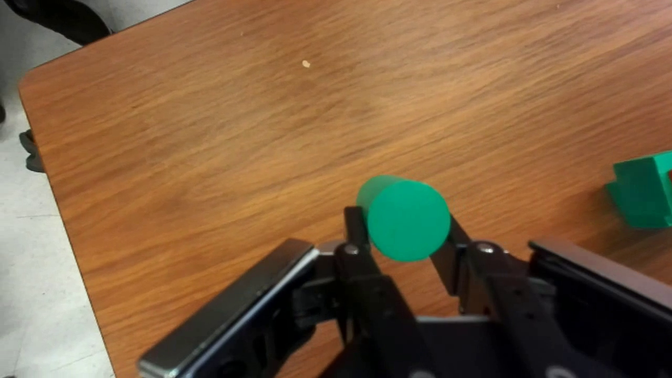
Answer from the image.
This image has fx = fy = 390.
1. Estimate depth: the point at 87,250.
0.249 meters
2. Give the pixel coordinates of a desk.
184,173
3. What's the camera depth reading for the point at 74,340?
0.982 meters
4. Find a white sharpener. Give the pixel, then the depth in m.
I can't spot any white sharpener.
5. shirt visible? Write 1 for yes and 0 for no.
0
6. Is there a tape measure in view? Write 1 for yes and 0 for no.
0
